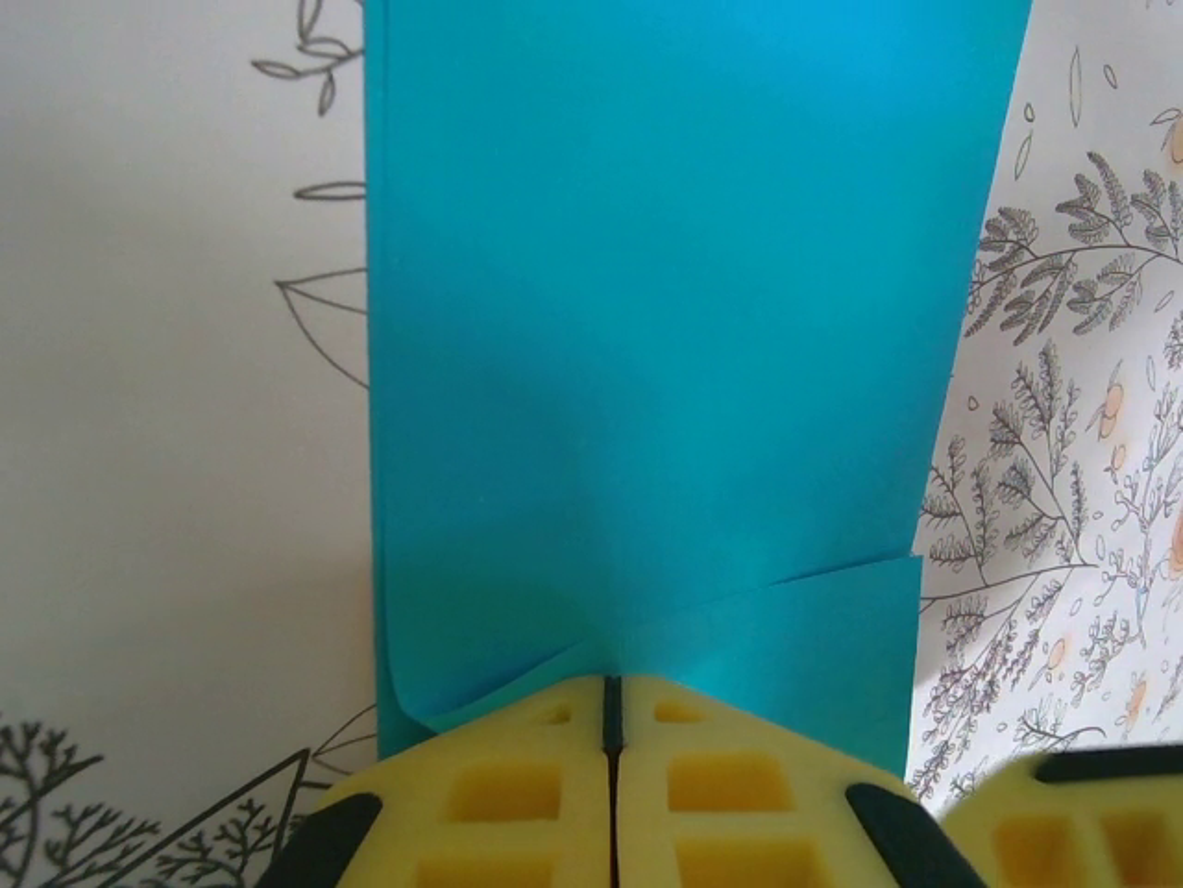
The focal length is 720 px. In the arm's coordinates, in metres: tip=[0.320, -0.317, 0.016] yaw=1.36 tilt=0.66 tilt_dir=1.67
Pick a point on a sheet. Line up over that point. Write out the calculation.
Sheet: at (666, 333)
Spot straight below the gripper: (603, 702)
Error right in the picture ~ 0.009 m
Error up in the picture ~ 0.047 m
Picture right, in the arm's axes = (cos(yaw), sin(yaw)) = (cos(1.36), sin(1.36)) = (0.209, 0.978)
Picture up, in the arm's axes = (-sin(yaw), cos(yaw)) = (-0.978, 0.209)
Move = error right * picture right + error up * picture up = 0.009 * (0.209, 0.978) + 0.047 * (-0.978, 0.209) = (-0.044, 0.019) m
Target = tip + move = (0.320, -0.317) + (-0.044, 0.019) = (0.276, -0.298) m
Length of the move = sqrt((-0.044)**2 + 0.019**2) = 0.048 m
Lined up to begin with (within 0.02 m)? 0.048 >= 0.02, so no
